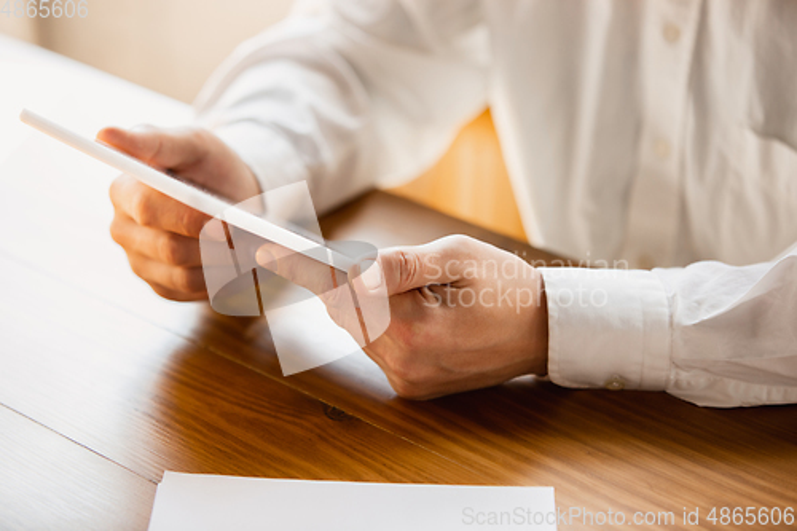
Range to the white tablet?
It's about 57.1 cm away.
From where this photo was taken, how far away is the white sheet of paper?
Roughly 51.8 cm.
